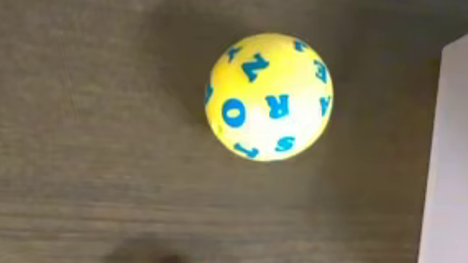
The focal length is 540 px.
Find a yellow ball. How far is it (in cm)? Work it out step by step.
Pixel: (268, 94)
Edges: (269, 33), (269, 160)
Size in pixels = 160 - 33 = 127 px
Real size ~ 6.2 cm
Distance = focal length * real size / size in pixels = 540 * 6.2 / 127 = 26.4 cm
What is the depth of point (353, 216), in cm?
32.3
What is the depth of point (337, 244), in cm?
32.0
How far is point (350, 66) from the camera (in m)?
0.329
